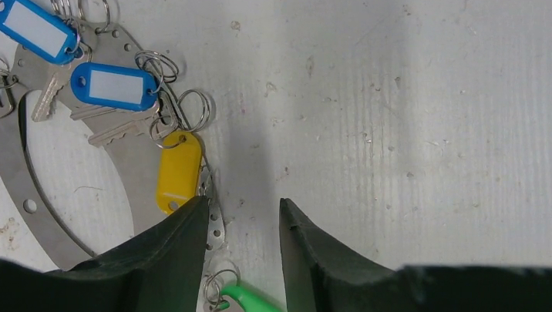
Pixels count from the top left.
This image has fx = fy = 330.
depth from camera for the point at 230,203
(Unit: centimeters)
18.9 centimeters
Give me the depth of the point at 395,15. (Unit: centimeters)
17.5 centimeters
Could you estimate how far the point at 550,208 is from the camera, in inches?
7.3 inches
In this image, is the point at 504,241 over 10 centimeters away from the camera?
yes
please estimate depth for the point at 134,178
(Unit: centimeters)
18.8 centimeters
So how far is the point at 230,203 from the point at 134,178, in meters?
0.058 meters
